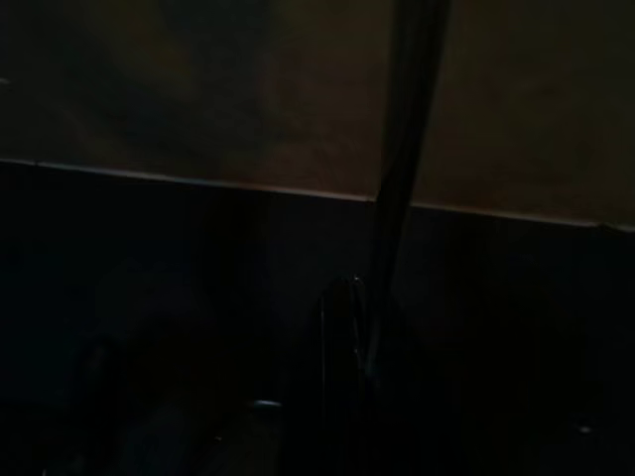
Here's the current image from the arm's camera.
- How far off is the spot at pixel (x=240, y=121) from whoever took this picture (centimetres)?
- 47.5 cm
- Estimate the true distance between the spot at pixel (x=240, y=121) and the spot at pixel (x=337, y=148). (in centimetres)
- 12.8 cm
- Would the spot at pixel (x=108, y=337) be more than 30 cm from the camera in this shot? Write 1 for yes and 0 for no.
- 1
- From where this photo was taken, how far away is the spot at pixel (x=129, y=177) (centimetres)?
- 69.8 cm
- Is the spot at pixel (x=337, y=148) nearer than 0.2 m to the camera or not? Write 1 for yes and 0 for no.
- 0
